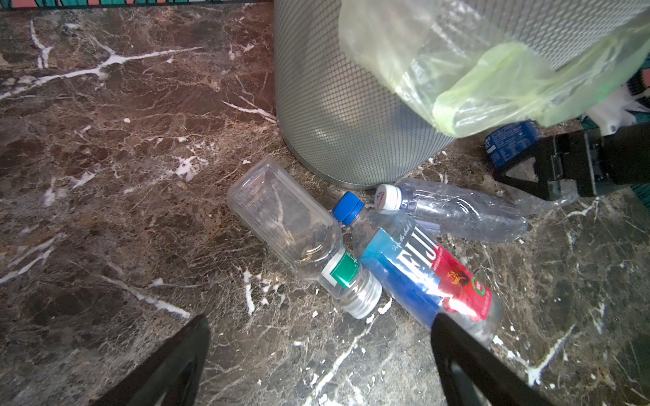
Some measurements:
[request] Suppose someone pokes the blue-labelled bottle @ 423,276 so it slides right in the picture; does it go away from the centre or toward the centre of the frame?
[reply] away from the centre
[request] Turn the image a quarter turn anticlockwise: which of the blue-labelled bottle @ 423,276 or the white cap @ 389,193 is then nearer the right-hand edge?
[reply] the blue-labelled bottle
